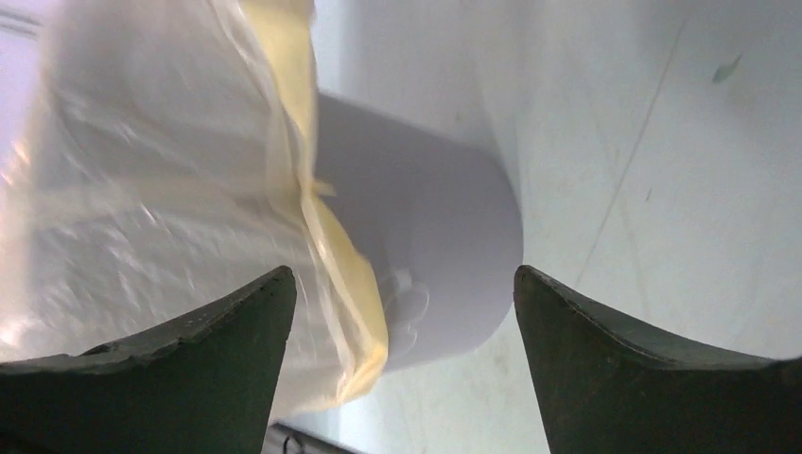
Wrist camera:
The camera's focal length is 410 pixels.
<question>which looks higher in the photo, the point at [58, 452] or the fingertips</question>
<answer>The fingertips</answer>
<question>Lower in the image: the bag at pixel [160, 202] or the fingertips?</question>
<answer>The fingertips</answer>
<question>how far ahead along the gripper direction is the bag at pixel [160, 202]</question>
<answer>Approx. 0.024 metres</answer>
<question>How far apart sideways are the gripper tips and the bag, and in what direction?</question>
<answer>0.092 metres to the left</answer>
